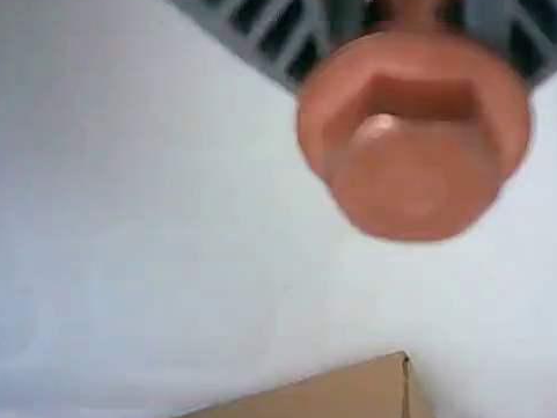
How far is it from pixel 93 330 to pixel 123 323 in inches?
0.64

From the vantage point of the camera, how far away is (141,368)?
261 mm

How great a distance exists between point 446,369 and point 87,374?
176 millimetres

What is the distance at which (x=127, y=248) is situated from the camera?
255 millimetres

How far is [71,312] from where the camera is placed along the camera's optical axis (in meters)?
0.26

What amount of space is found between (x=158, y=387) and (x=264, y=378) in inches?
2.12

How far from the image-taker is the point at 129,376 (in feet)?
0.86

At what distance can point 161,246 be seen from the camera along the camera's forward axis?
25.3cm

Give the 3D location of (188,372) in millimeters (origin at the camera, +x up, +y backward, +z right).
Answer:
(-81, -259, -45)

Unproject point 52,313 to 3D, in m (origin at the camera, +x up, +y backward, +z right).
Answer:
(-0.053, -0.263, -0.114)

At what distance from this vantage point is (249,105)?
231mm

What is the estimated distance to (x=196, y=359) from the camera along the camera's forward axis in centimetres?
25.9

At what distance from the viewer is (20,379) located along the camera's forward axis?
0.27 meters

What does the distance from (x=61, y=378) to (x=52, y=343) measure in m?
0.02
